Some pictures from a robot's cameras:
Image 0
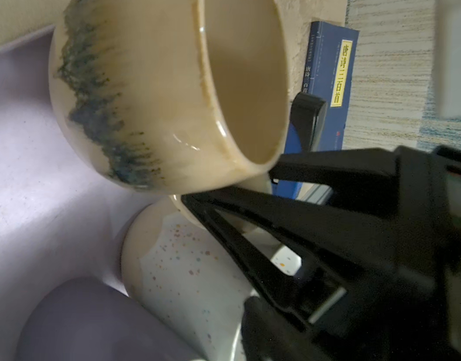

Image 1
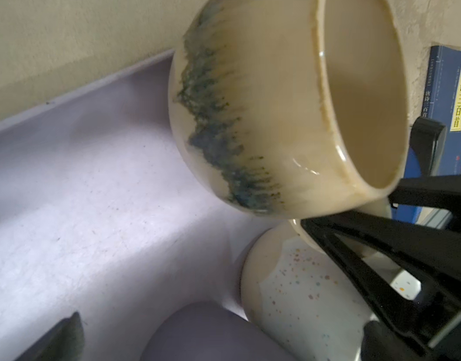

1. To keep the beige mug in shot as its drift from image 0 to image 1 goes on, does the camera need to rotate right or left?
Right.
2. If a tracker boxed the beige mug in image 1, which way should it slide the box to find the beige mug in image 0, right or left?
Left.
